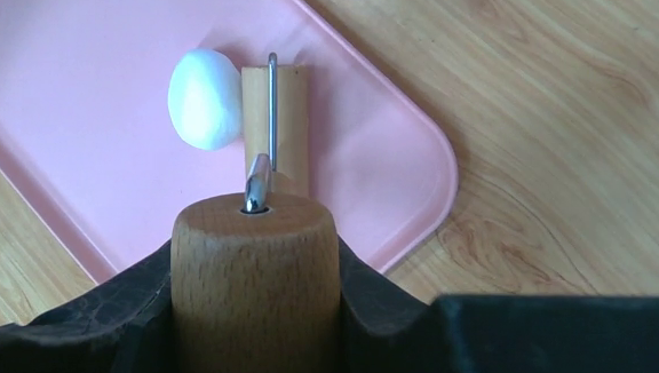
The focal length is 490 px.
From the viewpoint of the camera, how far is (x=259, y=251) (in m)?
0.078

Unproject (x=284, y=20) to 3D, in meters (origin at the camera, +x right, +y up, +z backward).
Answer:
(-0.022, 0.081, -0.234)

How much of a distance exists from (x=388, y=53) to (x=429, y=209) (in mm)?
75

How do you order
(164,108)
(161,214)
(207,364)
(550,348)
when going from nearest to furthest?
(550,348), (207,364), (164,108), (161,214)

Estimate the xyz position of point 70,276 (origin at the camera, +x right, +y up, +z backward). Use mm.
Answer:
(-184, -64, -333)

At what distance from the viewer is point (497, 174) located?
0.733 ft

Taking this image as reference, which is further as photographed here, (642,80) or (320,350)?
(642,80)

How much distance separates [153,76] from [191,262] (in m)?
0.215

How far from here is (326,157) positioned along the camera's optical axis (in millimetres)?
246

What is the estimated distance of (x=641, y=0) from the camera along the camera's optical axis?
0.191 meters

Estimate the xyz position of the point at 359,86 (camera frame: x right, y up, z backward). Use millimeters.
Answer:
(14, 47, -231)

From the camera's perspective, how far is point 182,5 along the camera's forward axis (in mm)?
250

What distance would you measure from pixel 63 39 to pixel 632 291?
1.064 ft

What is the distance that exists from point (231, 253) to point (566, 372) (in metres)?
0.054

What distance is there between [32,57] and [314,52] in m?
0.193

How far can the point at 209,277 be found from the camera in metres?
0.079

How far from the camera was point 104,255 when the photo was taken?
315 mm

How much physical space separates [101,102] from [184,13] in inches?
3.20

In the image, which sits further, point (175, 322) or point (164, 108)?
point (164, 108)

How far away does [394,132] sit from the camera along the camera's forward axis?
0.232m

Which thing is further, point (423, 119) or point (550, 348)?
point (423, 119)

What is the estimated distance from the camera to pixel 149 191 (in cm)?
28.9

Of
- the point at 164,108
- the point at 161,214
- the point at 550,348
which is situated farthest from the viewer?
the point at 161,214
